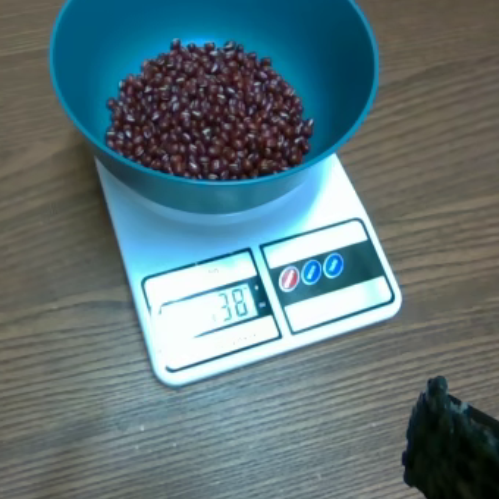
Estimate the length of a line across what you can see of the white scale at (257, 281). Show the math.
True size ≈ 15.1 cm
Opposite edges: (128, 277), (364, 211)
Size in the image = √((364 − 128)² + (277 − 211)²) = 245 px
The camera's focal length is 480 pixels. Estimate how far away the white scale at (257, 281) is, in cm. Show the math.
Depth = focal length × true size ÷ size in the image = 480 × 15.1 ÷ 245 = 29.6 cm
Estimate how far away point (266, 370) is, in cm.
27.6
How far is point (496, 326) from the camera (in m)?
0.292
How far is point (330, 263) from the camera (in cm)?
28.6
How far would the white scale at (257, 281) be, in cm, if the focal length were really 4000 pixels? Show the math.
Depth = focal length × true size ÷ size in the image = 4000 × 15.1 ÷ 245 = 246.5 cm
